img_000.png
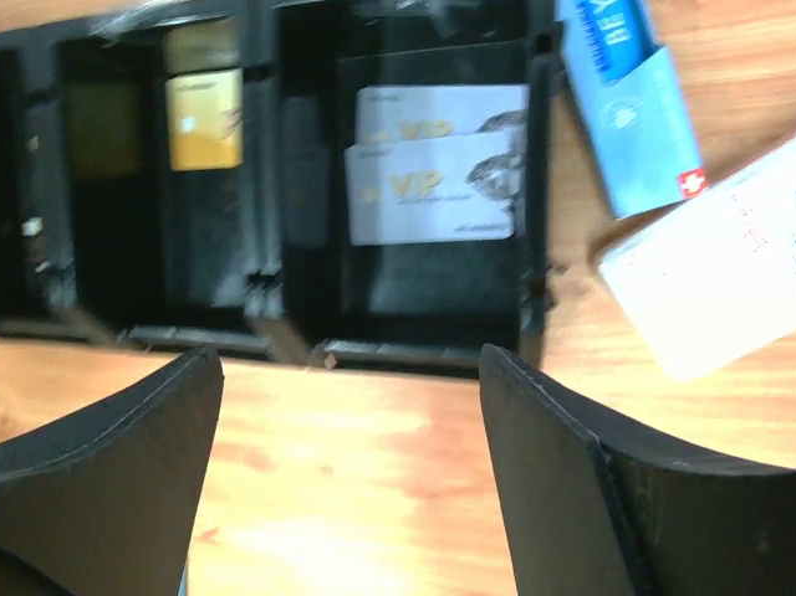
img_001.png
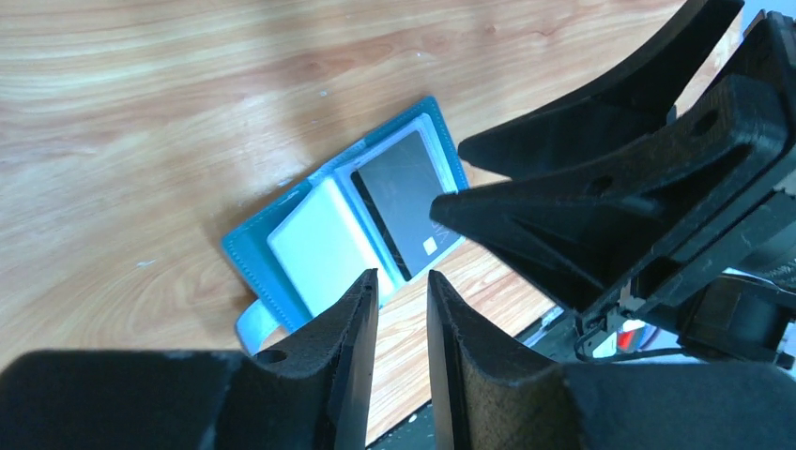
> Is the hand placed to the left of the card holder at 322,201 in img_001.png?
no
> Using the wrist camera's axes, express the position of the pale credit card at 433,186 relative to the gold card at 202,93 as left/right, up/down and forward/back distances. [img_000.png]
right: 13.2cm, down: 6.3cm, back: 3.6cm
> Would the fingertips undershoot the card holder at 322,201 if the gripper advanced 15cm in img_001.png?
no
